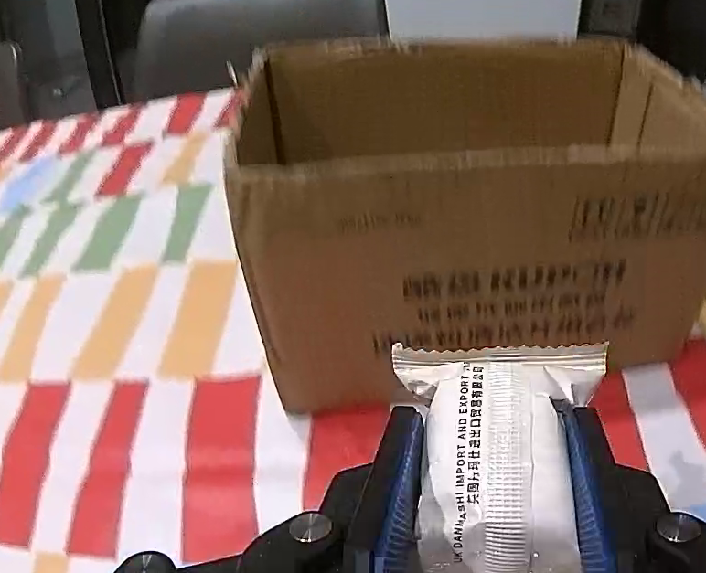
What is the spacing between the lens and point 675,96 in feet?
0.85

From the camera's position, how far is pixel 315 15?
712mm

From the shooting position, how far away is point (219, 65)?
28.84 inches

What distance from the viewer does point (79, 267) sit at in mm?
420

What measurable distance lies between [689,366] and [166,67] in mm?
741

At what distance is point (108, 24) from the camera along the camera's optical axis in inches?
56.22

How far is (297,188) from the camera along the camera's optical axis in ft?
0.66

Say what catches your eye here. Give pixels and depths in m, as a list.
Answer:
- checked tablecloth (43,318): 0.381 m

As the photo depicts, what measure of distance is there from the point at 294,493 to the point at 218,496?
40mm

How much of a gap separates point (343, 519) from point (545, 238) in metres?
0.16

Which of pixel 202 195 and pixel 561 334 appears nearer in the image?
pixel 561 334

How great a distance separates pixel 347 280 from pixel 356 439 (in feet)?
0.32

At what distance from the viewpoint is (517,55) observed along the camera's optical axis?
30.5 cm

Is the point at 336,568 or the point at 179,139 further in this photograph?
the point at 179,139

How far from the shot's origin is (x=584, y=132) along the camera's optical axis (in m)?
0.34

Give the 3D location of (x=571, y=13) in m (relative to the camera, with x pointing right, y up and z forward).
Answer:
(0.527, 0.712, 1.245)

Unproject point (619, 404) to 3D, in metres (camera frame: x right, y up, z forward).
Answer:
(0.144, -0.066, 0.278)

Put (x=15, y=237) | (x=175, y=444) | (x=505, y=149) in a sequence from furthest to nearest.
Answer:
(x=15, y=237), (x=505, y=149), (x=175, y=444)
